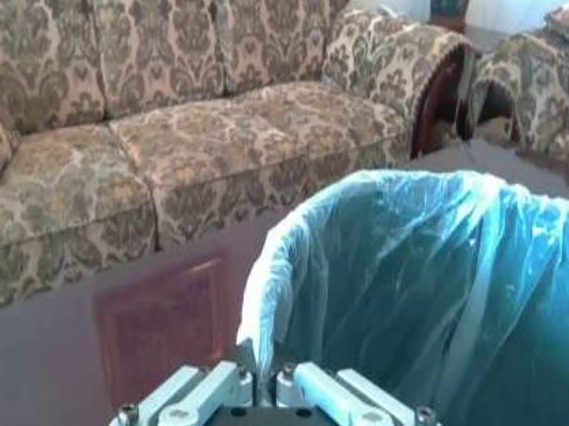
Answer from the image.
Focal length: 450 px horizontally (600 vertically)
How far does the camera sit from the spot at column 256, row 21?

1.94 m.

Report the depth value at the spot at column 316, row 80.

2.11 m.

From the camera, how far is the spot at column 104, row 411?

0.61 m.

Let me know the depth of the spot at column 15, row 10.

1.43 m.

